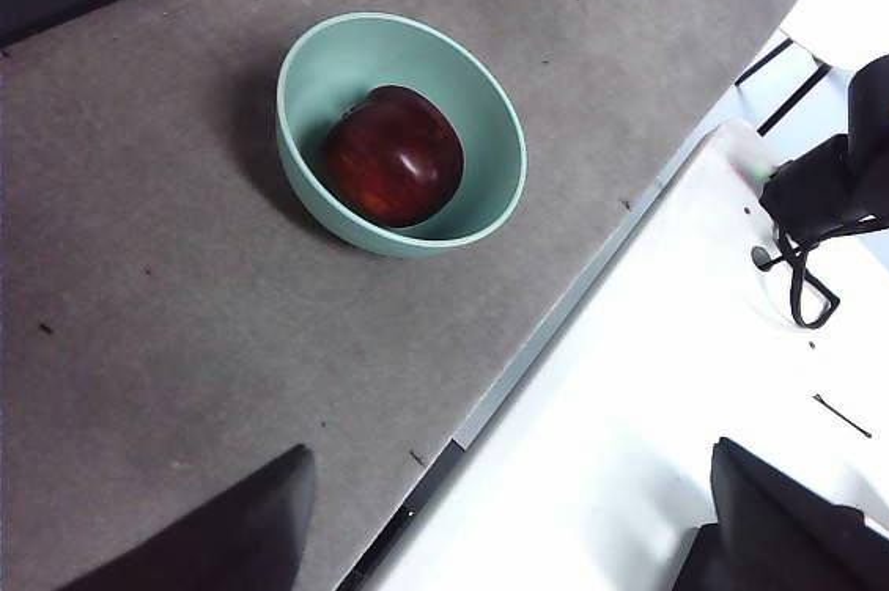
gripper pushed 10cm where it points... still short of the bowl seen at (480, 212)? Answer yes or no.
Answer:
yes
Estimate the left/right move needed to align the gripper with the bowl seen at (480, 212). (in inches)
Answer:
left: 0.7in
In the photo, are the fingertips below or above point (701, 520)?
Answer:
above
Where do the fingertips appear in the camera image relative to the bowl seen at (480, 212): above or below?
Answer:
below
